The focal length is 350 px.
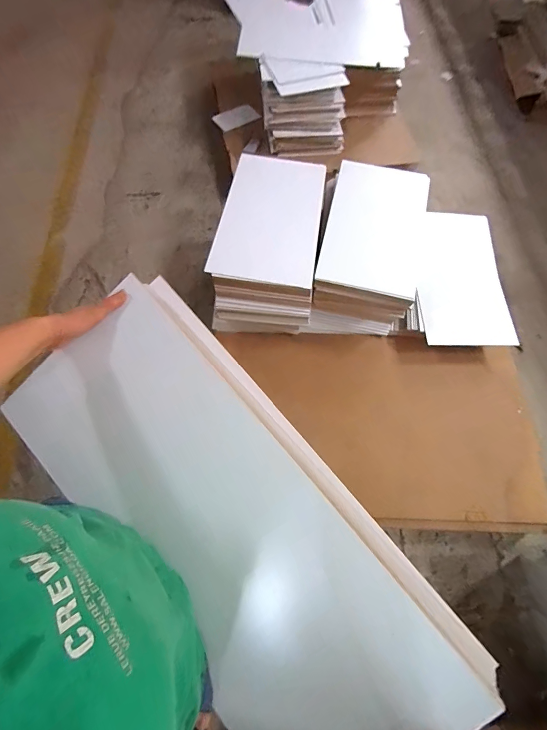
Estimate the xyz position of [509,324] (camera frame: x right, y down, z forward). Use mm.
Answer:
(878, -150, 1306)

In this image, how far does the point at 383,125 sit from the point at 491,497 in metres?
1.968

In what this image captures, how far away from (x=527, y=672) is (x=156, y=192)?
97.26 inches

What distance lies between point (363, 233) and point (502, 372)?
30.30 inches

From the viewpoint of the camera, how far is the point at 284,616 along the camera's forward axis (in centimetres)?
62.7

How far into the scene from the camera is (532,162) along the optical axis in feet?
6.667

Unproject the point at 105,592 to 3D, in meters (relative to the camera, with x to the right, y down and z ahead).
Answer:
(-0.113, 0.154, 0.237)

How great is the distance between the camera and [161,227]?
5.940 feet

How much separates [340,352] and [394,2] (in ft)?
6.323

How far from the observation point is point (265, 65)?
5.265 ft

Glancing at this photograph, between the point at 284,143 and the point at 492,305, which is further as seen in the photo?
the point at 284,143

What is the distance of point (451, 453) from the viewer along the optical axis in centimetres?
126.4

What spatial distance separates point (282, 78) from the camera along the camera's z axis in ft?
5.299

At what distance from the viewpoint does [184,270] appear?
1.758 metres

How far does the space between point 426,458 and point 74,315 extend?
3.964ft

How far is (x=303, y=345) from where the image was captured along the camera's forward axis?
1.419m

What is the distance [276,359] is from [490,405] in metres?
0.811

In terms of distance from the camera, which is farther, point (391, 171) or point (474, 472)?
point (391, 171)

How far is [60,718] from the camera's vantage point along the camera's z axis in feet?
0.557

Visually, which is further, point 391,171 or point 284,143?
point 284,143

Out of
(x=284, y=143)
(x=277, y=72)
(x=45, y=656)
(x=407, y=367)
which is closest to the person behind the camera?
(x=45, y=656)

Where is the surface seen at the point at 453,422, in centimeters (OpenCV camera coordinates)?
(66.6, 21.3, 129.9)

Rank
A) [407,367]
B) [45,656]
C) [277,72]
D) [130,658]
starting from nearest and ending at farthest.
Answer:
[45,656] < [130,658] < [407,367] < [277,72]
